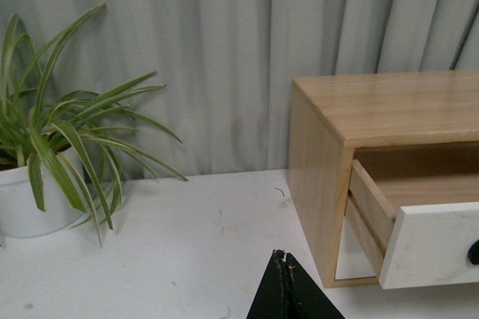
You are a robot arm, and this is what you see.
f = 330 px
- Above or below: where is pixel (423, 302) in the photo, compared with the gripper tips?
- below
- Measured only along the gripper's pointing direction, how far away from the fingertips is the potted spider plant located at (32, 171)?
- 10.9 inches
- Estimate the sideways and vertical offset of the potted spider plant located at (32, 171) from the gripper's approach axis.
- 10.7 inches to the left / 4.6 inches down
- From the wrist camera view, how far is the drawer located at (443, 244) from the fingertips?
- 8.0 inches
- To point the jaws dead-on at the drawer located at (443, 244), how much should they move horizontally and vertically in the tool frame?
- 5.6 inches to the right / 3.6 inches down
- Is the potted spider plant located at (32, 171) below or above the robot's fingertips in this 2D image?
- above
